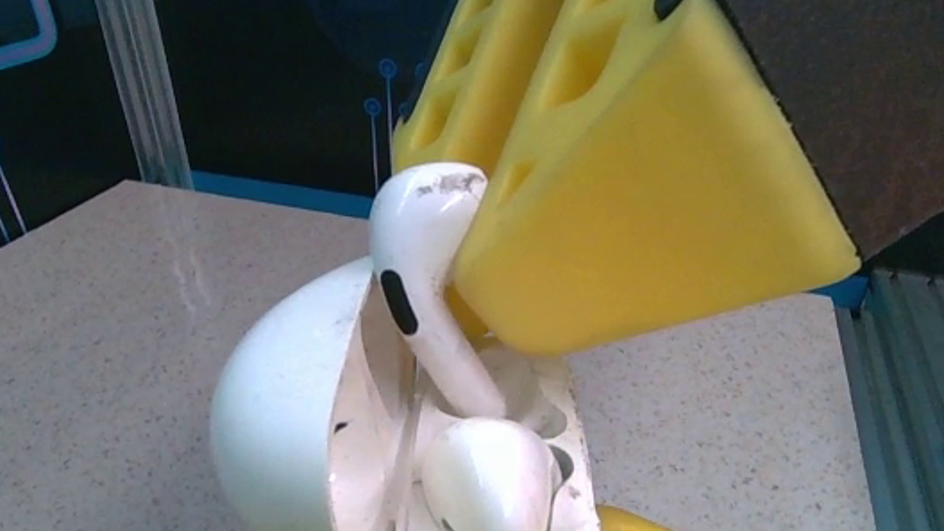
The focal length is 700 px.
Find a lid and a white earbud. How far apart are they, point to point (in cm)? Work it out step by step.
Lid: pixel (315, 387), depth ≈ 6.1 cm
White earbud: pixel (422, 213), depth ≈ 7.7 cm
Offset in the image plane ≈ 1.9 cm
Depth offset = 7.7 - 6.1 = 1.6 cm
Straight-line distance = √(offset in the image plane² + depth offset²) = √(1.9² + 1.6²) = 2.5 cm
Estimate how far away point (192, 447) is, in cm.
41.4
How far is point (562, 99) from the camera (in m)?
0.078
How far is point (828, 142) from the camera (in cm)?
7.0
